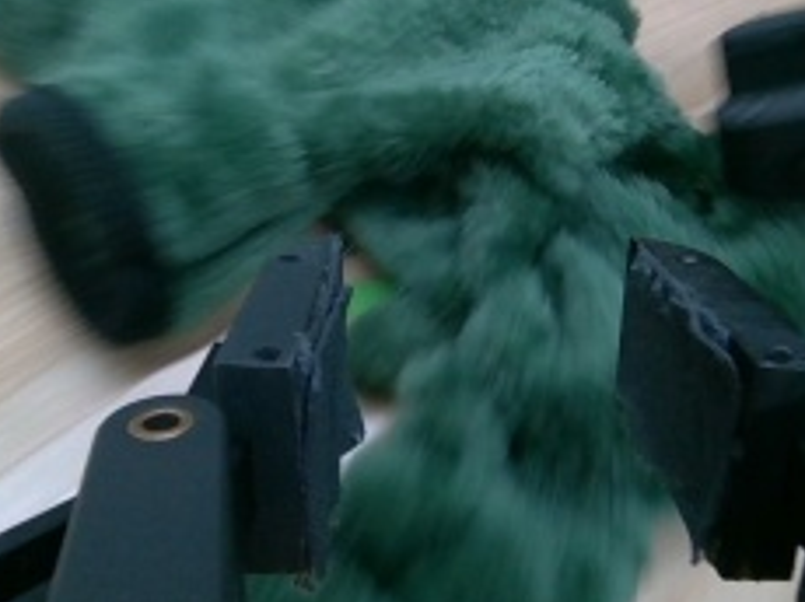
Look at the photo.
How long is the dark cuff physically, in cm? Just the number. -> 4.9
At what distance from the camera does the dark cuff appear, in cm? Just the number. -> 13.2
